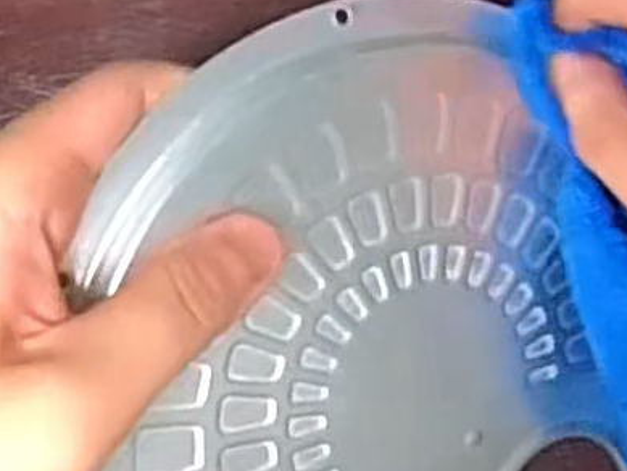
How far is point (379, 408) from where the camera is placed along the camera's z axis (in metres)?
0.264

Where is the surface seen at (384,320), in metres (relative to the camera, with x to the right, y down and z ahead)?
(0.016, 0.019, 0.261)

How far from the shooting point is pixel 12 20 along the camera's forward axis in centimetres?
33.6

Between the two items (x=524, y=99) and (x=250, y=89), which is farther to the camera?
(x=524, y=99)

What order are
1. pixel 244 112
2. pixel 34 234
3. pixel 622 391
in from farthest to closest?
1. pixel 622 391
2. pixel 244 112
3. pixel 34 234

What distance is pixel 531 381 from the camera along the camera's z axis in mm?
284

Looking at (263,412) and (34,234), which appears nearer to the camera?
(34,234)

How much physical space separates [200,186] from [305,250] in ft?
0.093

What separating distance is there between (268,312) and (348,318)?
0.065 feet

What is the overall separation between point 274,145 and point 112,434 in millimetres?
69

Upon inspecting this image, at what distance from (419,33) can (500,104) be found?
26 millimetres

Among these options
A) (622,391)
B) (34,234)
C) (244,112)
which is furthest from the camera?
(622,391)

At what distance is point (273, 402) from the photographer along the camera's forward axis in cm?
25.2

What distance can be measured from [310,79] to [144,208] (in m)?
0.046

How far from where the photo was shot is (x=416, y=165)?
26.0cm

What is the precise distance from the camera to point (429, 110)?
0.852ft

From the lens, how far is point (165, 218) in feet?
0.772

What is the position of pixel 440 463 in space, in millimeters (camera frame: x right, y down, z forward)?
(30, 53, 273)

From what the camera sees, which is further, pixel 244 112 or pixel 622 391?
pixel 622 391

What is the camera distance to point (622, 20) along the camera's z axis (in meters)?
0.244

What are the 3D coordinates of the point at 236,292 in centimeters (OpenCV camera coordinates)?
(-1.6, 1.1, 23.1)

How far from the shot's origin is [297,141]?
24.6cm

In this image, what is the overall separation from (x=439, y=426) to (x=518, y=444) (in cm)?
2.4
